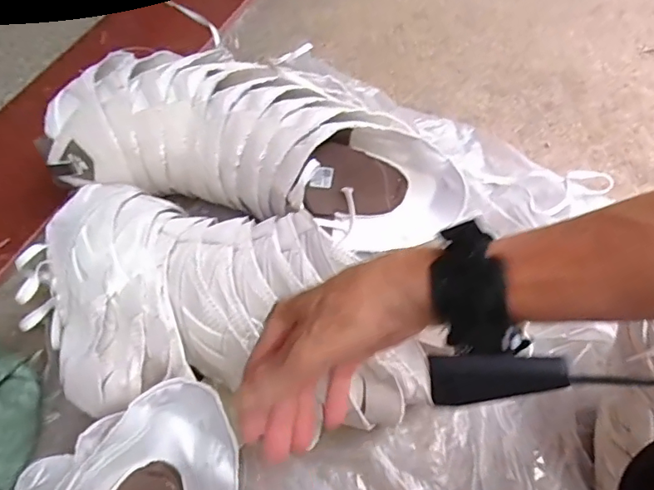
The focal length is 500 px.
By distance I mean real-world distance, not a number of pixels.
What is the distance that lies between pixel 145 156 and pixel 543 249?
0.46 m

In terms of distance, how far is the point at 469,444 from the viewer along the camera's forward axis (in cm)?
52.7

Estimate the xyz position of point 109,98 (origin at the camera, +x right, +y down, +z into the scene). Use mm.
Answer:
(-238, -161, 550)

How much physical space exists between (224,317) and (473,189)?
0.39m

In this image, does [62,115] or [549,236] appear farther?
[62,115]

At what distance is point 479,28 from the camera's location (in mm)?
869

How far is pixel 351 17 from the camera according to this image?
86.1 centimetres

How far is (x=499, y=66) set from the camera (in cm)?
82.7

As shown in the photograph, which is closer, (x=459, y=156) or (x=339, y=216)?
(x=339, y=216)

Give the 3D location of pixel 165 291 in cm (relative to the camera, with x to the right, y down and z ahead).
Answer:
(-15.1, 4.4, 47.1)

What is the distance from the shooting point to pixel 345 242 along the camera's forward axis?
2.090 feet

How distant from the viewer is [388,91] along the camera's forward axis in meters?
0.79

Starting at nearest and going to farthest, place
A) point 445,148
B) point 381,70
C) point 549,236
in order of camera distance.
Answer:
point 549,236, point 445,148, point 381,70

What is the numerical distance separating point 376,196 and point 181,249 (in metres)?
0.25

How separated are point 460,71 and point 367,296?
66.3 cm

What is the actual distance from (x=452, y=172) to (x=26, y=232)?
1.784 feet

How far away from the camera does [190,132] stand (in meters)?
0.57

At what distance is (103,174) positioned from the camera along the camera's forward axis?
1.844ft

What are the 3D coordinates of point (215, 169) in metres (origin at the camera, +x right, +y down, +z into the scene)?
(-0.127, -0.087, 0.574)

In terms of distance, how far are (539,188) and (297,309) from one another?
48.2 centimetres

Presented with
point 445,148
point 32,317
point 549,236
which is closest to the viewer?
point 549,236

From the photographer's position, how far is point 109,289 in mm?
464

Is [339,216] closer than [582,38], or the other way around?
[339,216]
